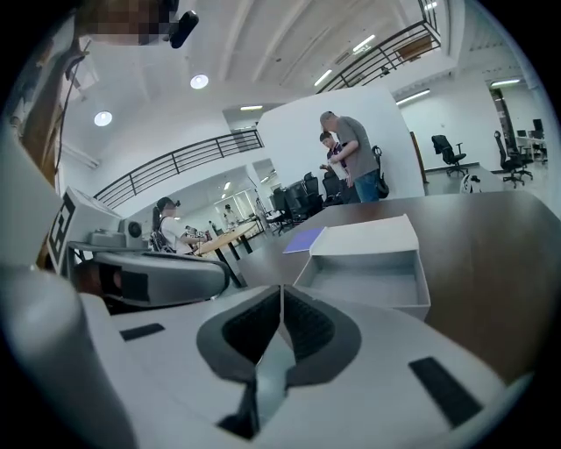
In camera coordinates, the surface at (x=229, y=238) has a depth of 1.61 metres.
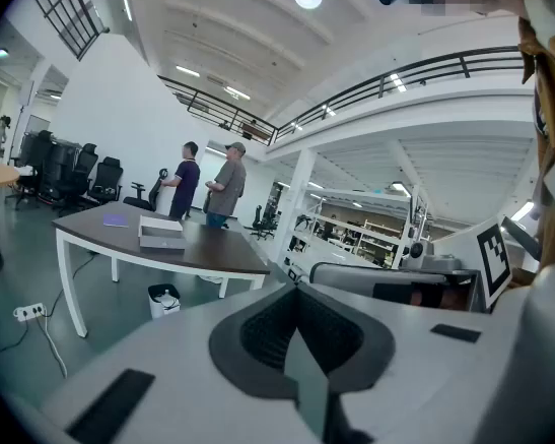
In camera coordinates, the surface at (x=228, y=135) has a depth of 4.23 metres.
